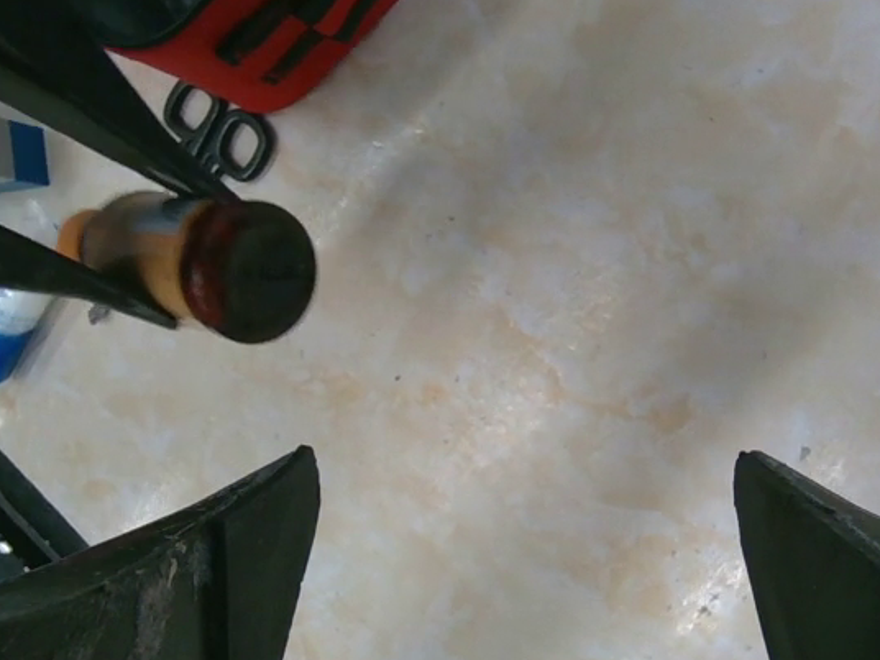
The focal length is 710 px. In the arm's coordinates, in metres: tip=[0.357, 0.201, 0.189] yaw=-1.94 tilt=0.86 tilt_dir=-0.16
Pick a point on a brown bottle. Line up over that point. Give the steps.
Brown bottle: at (217, 256)
Going straight down, the gripper lands at: (622, 399)
Error right in the image ≈ -0.101 m
Error up in the image ≈ 0.049 m
Image right, in the arm's axes = (cos(yaw), sin(yaw)) = (cos(-1.94), sin(-1.94)) = (-0.361, -0.933)
Image up, in the arm's axes = (-sin(yaw), cos(yaw)) = (0.933, -0.361)
Move = error right × image right + error up × image up = -0.101 × (-0.361, -0.933) + 0.049 × (0.933, -0.361) = (0.082, 0.077) m
Goal = tip + move = (0.357, 0.201) + (0.082, 0.077) = (0.439, 0.278) m
Distance to move = √(0.082² + 0.077²) = 0.112 m
Lined up to begin with (within 0.02 m)? 0.112 ≥ 0.02, so no
